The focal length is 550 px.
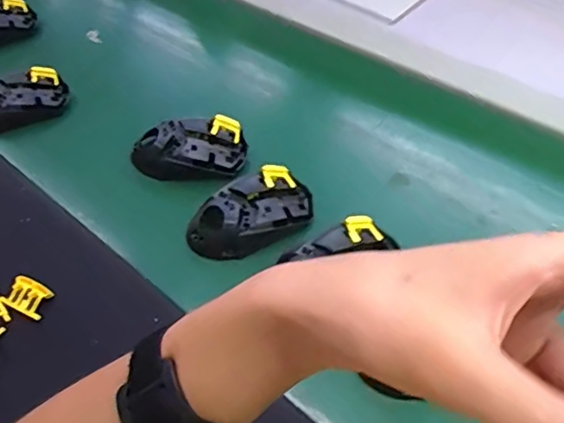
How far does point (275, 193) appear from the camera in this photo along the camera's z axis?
19.56 inches

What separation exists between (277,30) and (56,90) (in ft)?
1.172

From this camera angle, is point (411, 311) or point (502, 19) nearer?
point (411, 311)

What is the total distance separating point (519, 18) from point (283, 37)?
315 mm

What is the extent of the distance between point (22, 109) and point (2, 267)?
173 millimetres

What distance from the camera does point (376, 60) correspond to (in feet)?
2.185

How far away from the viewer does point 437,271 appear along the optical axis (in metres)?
0.210

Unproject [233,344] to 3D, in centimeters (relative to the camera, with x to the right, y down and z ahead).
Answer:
(-2.1, 5.8, 24.0)

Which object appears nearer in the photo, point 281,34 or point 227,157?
point 227,157

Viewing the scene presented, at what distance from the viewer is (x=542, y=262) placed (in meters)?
0.198

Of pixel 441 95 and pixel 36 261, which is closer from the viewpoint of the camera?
pixel 36 261

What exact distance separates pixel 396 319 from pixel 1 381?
36.1 cm

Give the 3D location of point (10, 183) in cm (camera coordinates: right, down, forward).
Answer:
(-26.3, -2.7, 51.1)

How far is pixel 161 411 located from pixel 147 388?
0.012 m

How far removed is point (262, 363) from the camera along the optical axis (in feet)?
0.798

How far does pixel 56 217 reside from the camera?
1.772ft

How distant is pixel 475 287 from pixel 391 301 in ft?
0.097

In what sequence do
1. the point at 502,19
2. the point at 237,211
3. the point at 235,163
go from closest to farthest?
the point at 237,211 < the point at 235,163 < the point at 502,19

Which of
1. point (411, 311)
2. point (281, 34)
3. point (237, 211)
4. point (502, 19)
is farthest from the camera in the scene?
point (281, 34)

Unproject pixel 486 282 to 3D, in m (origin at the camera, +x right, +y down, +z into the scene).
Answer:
(0.072, 0.025, 0.200)

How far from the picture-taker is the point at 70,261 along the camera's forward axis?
0.572 m

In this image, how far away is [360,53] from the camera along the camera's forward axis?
66.7cm

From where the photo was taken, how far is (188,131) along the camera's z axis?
0.548 m
